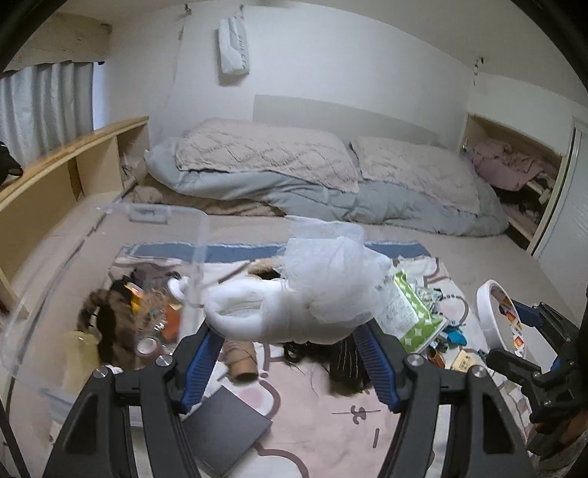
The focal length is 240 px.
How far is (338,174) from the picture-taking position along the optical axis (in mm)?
834

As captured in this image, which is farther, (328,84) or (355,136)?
(355,136)

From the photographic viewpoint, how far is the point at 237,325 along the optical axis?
82 millimetres

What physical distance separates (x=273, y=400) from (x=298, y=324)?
0.33 metres

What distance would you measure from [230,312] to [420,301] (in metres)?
0.42

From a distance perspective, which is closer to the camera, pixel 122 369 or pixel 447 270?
pixel 122 369

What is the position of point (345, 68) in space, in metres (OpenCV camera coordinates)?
(0.272, -0.887, 0.961)

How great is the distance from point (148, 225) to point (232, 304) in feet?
1.39

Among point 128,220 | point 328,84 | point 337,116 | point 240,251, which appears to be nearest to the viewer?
point 128,220

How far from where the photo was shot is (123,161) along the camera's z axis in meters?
0.97

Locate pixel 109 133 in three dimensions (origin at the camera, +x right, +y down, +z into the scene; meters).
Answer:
(-0.694, -0.418, 0.617)

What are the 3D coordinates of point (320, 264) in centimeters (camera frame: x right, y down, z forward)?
(1.0, 0.9, 8.7)

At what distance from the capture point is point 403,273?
1.536 ft

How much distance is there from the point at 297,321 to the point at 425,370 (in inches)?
2.00

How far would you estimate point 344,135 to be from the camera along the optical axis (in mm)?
1179

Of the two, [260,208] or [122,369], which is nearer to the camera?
[122,369]

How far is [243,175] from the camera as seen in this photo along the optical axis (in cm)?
75.4

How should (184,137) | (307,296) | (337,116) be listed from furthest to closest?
(337,116) > (184,137) > (307,296)

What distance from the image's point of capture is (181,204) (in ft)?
2.52

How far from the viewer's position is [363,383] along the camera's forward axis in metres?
0.34

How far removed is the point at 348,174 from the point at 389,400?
2.817ft

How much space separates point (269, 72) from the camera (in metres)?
0.93

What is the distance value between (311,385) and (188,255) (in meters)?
0.43
